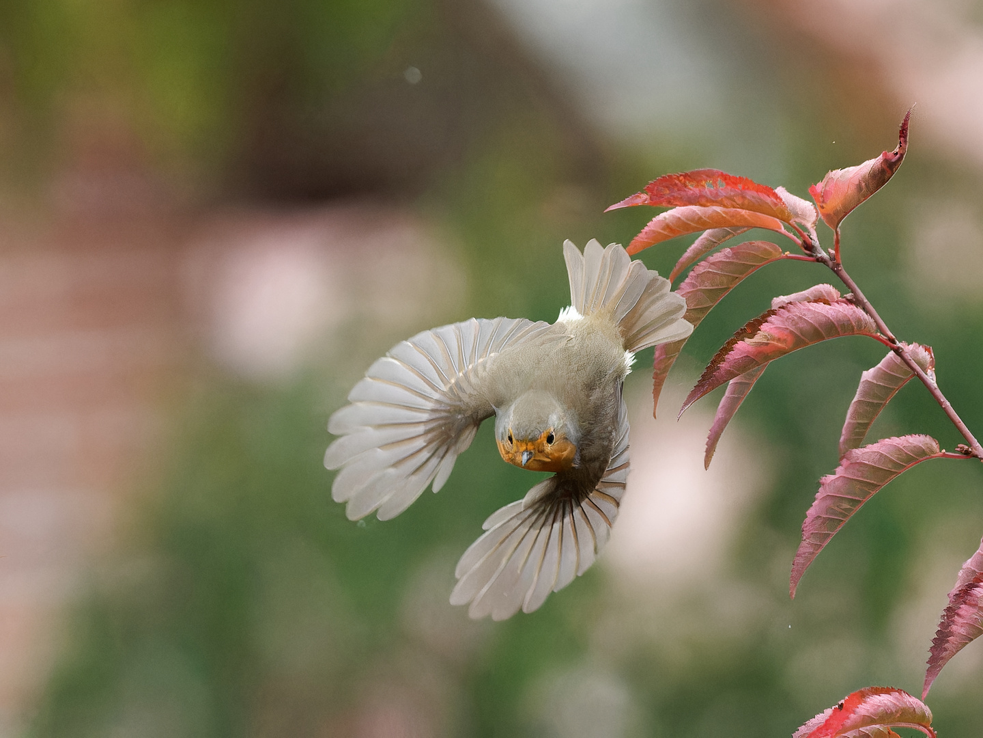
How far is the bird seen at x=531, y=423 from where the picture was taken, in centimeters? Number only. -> 39.1
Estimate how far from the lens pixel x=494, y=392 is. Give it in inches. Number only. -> 16.4
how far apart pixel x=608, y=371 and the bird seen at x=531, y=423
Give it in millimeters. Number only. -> 35
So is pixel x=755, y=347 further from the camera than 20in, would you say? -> no
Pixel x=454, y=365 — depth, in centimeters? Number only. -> 41.1
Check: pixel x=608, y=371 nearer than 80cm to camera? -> yes
